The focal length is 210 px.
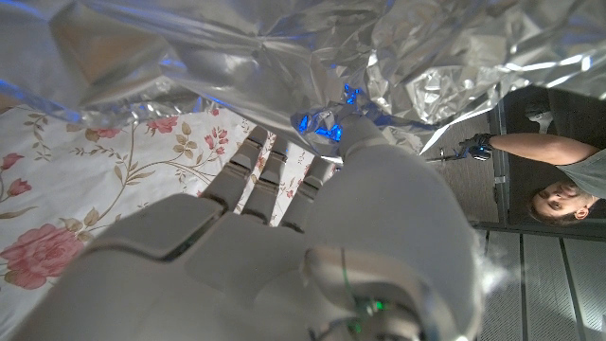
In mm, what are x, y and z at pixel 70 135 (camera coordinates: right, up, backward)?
(-394, 64, -352)

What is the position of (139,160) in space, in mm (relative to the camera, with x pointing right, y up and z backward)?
(-328, 31, -414)

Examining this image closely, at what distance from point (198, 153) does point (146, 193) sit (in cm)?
12.4

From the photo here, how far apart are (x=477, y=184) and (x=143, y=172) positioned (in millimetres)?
2159

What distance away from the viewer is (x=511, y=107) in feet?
4.63

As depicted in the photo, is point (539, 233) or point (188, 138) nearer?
point (188, 138)

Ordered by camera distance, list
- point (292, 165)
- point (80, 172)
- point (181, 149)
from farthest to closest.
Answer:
point (292, 165)
point (181, 149)
point (80, 172)

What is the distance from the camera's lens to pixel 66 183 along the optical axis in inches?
13.73

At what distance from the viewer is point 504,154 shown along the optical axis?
1.55 m

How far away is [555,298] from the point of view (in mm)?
1222

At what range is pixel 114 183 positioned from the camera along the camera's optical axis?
390mm

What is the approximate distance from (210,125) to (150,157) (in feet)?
0.45

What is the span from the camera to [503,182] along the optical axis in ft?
5.31

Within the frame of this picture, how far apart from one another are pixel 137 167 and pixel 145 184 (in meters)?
0.03

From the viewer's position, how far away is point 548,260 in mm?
1415

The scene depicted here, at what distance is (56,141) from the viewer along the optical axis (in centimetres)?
34.2

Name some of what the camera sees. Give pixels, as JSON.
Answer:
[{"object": "person", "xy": [559, 193]}, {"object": "foil", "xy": [283, 57]}]

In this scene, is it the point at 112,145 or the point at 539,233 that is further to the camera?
the point at 539,233
